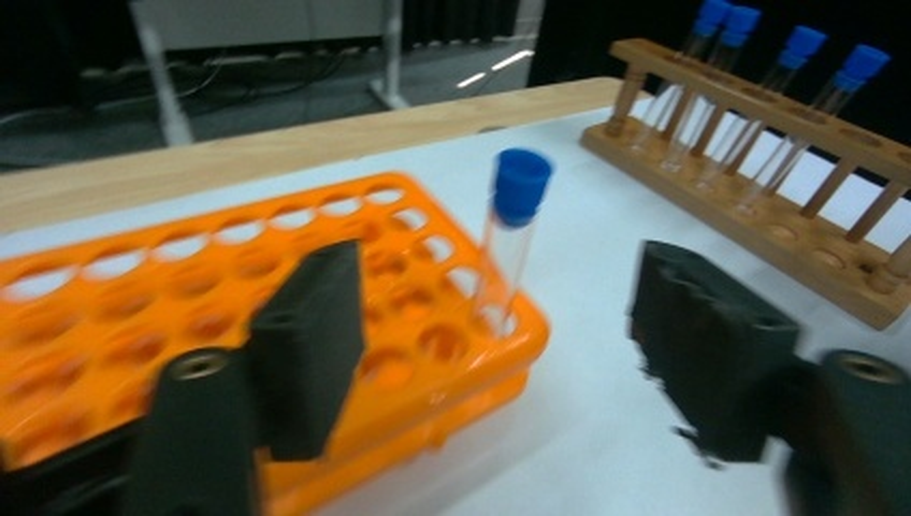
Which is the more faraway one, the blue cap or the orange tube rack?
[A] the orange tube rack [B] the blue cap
A
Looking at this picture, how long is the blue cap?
2 cm
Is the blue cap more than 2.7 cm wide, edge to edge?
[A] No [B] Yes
A
